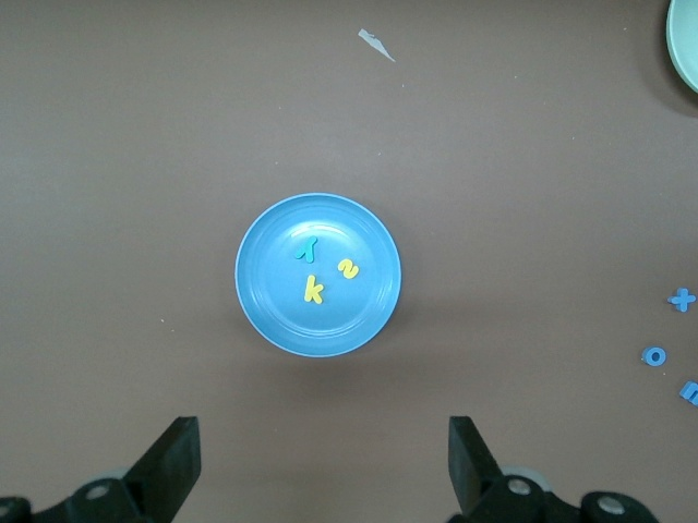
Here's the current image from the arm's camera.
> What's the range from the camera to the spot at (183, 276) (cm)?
It's about 52.9 centimeters away.
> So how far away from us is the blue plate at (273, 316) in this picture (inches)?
It's 20.5 inches away.
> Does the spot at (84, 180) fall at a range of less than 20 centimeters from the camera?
Nope.
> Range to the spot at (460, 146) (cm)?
51.1 centimeters or so.
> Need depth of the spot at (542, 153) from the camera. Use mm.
The spot at (542, 153) sits about 511 millimeters away.
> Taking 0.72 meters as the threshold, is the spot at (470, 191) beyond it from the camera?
Nope.
